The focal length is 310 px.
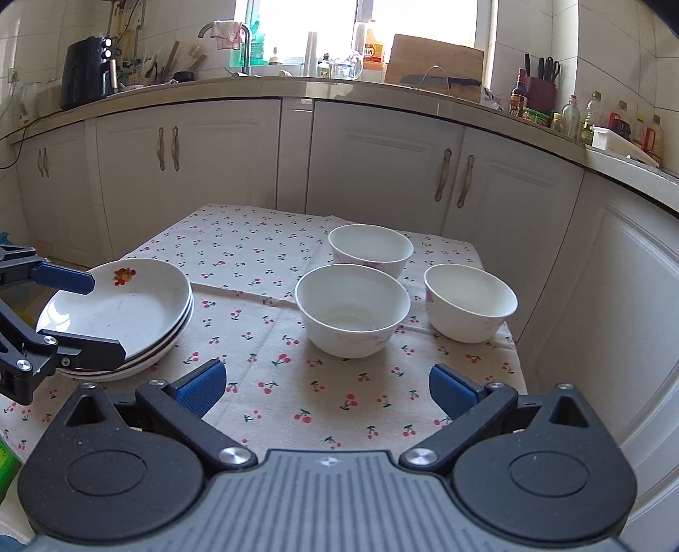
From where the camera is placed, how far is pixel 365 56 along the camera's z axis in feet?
3.175

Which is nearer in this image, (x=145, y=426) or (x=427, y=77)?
(x=145, y=426)

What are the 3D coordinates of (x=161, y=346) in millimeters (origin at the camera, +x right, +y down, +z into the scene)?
(-141, 46, 236)

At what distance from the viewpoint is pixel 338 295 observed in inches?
13.28

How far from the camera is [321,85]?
24.56 inches

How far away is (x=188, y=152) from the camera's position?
815 mm

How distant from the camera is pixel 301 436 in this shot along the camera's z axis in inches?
8.68

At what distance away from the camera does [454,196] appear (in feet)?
2.444

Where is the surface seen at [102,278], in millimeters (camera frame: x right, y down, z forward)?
(-275, -15, 312)

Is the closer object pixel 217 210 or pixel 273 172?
pixel 217 210

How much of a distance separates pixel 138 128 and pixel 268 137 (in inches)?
18.50

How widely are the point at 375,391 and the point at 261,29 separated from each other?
149.2 cm

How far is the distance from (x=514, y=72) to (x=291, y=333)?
4.189 ft

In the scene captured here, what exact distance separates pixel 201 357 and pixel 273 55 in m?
1.339

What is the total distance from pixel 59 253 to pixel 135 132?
911 millimetres

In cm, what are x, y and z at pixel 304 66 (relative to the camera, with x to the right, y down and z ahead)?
(-9.2, -85.7, 98.5)

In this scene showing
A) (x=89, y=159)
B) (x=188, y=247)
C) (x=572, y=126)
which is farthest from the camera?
(x=89, y=159)

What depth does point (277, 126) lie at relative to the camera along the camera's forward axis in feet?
2.424

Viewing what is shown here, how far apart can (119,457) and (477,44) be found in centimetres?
149.9

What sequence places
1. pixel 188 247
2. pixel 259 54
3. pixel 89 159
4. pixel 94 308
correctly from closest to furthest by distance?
pixel 94 308 → pixel 188 247 → pixel 89 159 → pixel 259 54

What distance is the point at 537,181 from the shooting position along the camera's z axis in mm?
662

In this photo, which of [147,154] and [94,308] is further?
[147,154]

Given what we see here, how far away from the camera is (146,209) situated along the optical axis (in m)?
0.949
